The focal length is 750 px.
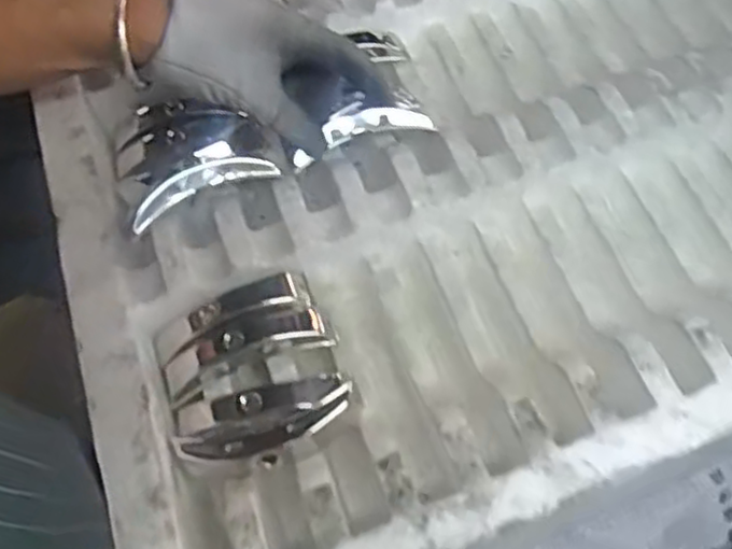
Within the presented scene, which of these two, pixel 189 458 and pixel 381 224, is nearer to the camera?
pixel 189 458

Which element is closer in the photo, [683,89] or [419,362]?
[419,362]

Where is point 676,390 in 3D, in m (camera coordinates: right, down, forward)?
(0.155, 0.057, 0.350)

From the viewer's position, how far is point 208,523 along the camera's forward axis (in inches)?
16.30

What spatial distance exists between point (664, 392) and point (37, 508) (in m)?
0.271

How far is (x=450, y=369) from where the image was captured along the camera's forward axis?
0.445 m

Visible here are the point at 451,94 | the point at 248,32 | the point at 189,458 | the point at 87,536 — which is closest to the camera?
the point at 87,536

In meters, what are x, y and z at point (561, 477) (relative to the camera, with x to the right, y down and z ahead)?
(0.092, 0.094, 0.338)

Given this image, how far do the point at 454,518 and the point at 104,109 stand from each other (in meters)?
0.344

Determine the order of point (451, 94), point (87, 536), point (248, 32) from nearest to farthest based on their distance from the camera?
point (87, 536)
point (248, 32)
point (451, 94)

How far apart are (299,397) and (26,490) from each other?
128 mm

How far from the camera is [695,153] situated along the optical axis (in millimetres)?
454

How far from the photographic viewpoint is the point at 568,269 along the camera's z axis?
0.423 m

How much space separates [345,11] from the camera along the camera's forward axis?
20.33 inches

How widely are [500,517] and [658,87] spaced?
0.284 metres

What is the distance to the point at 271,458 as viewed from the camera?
0.375 metres

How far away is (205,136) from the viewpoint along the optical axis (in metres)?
0.479

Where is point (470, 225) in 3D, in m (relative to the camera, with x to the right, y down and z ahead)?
(0.066, -0.030, 0.448)

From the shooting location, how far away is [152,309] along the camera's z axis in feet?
1.379

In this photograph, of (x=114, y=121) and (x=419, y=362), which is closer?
(x=419, y=362)

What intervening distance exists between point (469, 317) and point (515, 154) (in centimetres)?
10.2

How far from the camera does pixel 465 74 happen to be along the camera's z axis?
50.7 cm

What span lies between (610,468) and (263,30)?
0.955 ft
